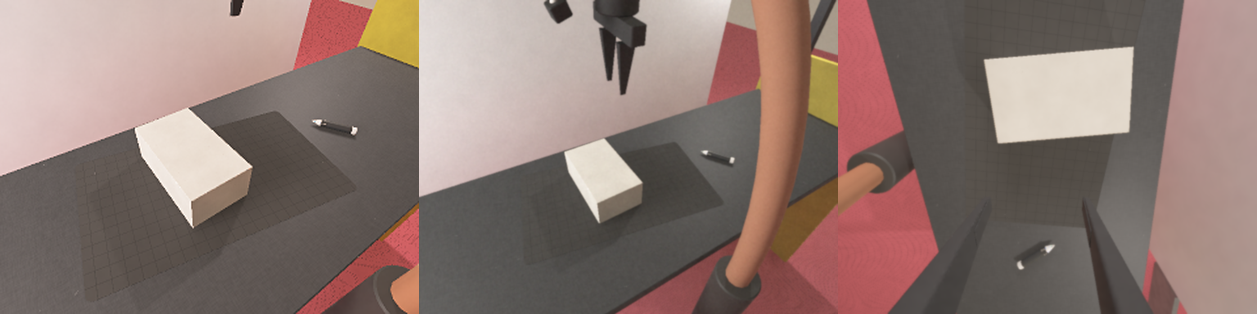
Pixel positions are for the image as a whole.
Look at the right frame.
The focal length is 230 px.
Pick the farther one: pixel 1162,16 or the marker at 1035,256.

The marker at 1035,256.

Pick the farther one: pixel 890,275 or the box at 1061,94.

Pixel 890,275.

Pick the farther one: pixel 920,101 or pixel 1065,56.

Pixel 920,101.

Pick the farther one: pixel 929,79 or pixel 1224,253.

Pixel 1224,253.

Pixel 1216,83 — depth (inches)?

Around 28 inches.

In the actual world, the marker at 1035,256 is how far from the box at 1061,94 (inches)?

Around 15 inches.

